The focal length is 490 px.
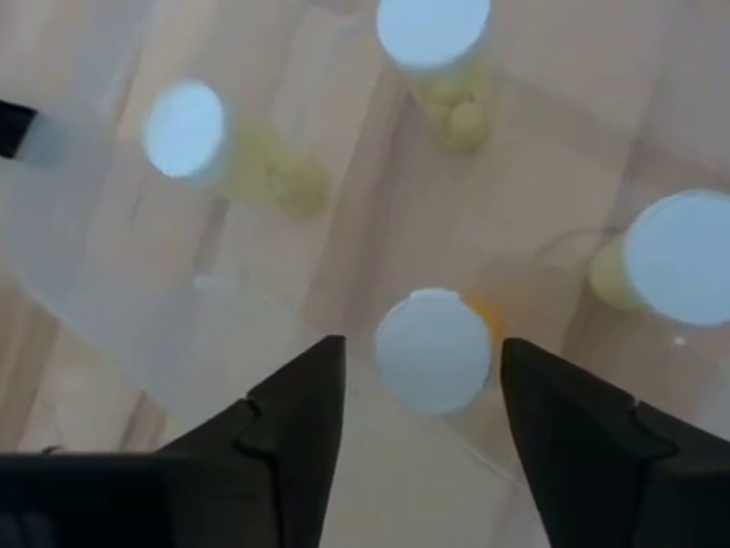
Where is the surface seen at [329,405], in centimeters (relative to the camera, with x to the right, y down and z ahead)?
(-0.6, 2.4, 8.9)

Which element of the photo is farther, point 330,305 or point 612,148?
point 330,305

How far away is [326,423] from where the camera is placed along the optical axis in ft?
0.28

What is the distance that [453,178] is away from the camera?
6.96 inches

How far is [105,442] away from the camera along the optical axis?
0.702 ft

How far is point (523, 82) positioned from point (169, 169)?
12.1cm

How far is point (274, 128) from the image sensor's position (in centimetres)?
20.0

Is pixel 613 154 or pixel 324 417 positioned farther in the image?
pixel 613 154

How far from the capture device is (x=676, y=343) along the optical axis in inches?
5.98

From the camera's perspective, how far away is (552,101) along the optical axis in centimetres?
16.8

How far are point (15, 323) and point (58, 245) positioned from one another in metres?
0.04

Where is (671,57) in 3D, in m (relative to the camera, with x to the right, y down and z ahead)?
(0.101, -0.072, 0.158)

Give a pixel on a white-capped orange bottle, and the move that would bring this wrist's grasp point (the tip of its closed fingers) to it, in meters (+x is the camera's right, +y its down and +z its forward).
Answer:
(431,353), offset (0.000, -0.002, 0.001)

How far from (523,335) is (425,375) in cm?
7.0

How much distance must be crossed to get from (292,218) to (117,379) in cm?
10.4

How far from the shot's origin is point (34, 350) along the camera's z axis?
0.748ft

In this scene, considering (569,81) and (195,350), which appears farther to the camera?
(195,350)

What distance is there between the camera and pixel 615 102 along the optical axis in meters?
0.16
